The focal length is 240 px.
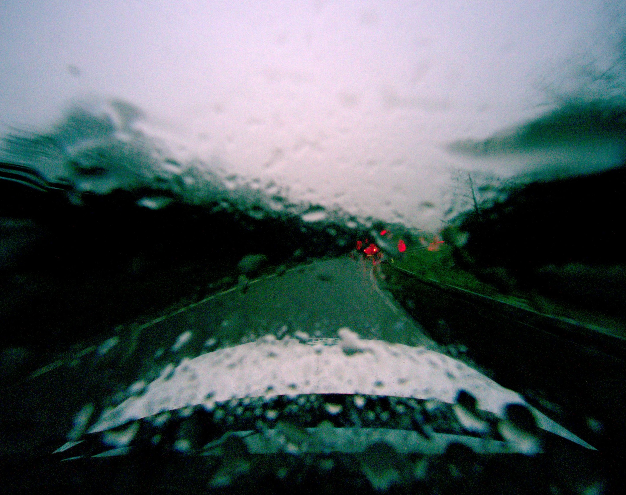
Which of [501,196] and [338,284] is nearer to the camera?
[338,284]

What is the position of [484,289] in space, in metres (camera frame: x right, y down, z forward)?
(4.13, 1.00, 5.81)

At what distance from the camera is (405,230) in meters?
12.3

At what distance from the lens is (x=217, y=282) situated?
905cm

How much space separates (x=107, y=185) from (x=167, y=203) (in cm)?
484

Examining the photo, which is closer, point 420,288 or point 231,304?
point 231,304

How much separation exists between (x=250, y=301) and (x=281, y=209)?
25104mm

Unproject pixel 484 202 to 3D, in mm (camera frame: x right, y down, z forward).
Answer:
(15181, -3902, 21310)

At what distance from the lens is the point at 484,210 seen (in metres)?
24.3

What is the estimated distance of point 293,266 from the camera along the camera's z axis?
1738 centimetres

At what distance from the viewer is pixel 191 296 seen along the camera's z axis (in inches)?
266

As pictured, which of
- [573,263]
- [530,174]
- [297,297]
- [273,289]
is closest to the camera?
[297,297]

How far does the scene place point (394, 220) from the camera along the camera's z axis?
1246 centimetres

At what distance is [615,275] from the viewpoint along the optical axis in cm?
838

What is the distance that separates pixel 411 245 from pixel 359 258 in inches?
657

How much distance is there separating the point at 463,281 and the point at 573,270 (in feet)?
19.7

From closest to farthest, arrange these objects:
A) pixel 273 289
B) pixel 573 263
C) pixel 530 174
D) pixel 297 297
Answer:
pixel 297 297 < pixel 273 289 < pixel 573 263 < pixel 530 174

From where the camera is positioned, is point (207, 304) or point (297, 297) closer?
point (207, 304)

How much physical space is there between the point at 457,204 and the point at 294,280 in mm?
20414

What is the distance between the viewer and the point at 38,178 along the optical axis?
12.8 m

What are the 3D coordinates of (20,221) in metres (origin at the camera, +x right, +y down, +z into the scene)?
(-14.35, -1.23, 11.96)

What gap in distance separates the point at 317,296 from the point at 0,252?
45.1 feet

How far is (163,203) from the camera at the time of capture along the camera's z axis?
18821 mm
